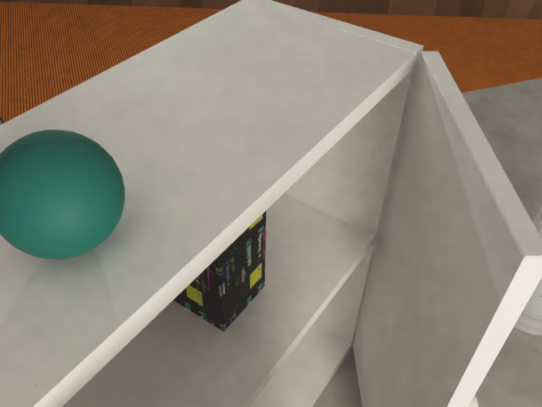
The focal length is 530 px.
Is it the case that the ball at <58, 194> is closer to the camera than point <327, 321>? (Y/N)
Y.
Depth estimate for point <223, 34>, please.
About 418 mm.
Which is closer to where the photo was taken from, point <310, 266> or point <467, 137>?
Point <467, 137>.
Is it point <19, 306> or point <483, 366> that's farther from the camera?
Point <483, 366>.
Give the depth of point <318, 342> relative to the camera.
About 673 mm.
